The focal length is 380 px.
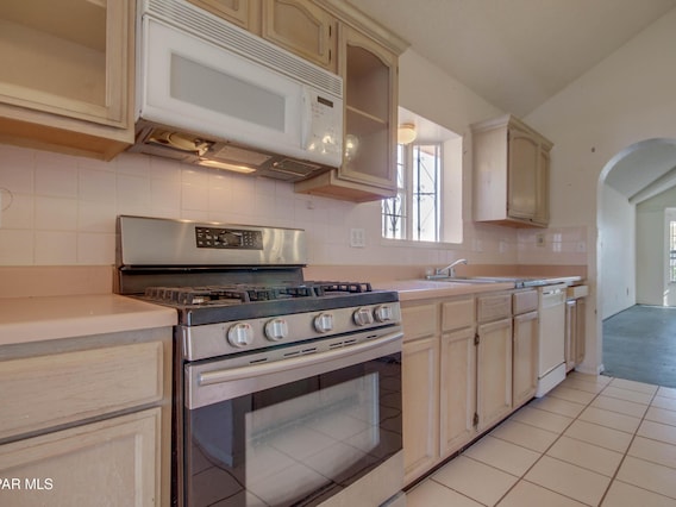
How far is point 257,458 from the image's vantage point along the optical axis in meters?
1.02

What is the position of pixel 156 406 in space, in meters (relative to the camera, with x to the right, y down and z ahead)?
(-0.42, 0.36, 0.90)

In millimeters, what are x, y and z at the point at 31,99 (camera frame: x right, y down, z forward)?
(-806, -406, 1028)

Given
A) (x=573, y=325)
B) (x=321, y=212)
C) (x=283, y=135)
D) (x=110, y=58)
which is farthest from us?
(x=573, y=325)

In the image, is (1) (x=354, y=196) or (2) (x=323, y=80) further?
(1) (x=354, y=196)

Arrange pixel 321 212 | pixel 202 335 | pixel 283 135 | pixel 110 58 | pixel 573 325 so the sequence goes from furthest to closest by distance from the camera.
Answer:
pixel 573 325, pixel 321 212, pixel 283 135, pixel 110 58, pixel 202 335

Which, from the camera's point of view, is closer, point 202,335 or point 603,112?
point 202,335

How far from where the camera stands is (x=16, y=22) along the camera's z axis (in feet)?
3.81

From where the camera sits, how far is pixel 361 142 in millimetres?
2016

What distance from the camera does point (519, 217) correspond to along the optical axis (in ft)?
10.2

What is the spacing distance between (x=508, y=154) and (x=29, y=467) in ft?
10.6

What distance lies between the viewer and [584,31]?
116 inches

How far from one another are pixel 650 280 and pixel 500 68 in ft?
26.0

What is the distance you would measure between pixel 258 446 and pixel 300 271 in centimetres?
93

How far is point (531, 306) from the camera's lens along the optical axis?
7.68ft

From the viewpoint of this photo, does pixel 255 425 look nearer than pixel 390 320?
Yes

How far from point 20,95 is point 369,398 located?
135cm

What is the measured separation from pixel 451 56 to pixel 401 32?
51cm

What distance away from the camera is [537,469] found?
1.79 meters

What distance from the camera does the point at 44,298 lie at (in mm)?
1213

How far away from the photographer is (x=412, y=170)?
9.64 ft

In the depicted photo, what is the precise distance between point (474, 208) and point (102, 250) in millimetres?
2722

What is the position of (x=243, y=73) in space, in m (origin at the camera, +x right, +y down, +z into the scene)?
(-0.34, -0.65, 1.37)
